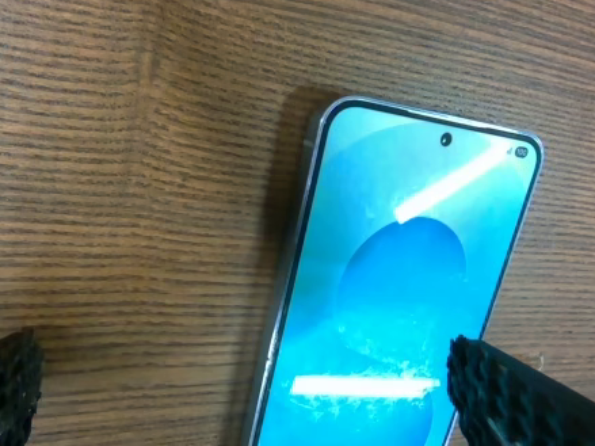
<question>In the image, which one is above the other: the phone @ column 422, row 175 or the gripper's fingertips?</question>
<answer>the phone @ column 422, row 175</answer>
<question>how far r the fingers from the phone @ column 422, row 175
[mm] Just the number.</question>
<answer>62</answer>
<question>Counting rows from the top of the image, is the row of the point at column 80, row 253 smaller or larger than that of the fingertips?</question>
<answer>smaller</answer>
